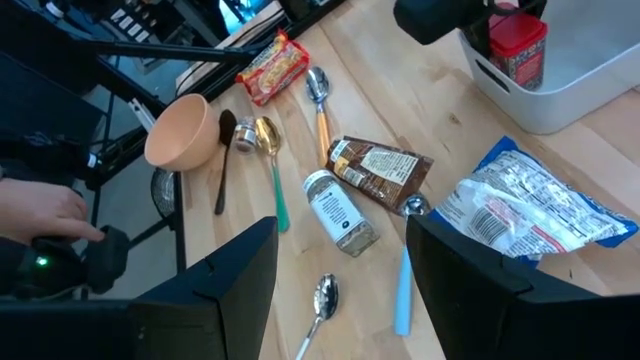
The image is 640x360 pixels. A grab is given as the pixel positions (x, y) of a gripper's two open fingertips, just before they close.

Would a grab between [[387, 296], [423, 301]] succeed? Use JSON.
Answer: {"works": true}

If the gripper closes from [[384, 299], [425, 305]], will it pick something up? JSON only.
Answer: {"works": true}

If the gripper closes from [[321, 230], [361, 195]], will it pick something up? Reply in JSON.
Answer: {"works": true}

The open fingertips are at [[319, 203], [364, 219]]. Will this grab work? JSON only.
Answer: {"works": false, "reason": "too_narrow"}

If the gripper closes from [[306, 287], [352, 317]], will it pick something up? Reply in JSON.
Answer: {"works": true}

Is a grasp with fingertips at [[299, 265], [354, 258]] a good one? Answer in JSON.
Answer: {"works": false, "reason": "misses"}

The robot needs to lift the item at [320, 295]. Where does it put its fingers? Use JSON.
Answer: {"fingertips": [[313, 289], [347, 306]]}

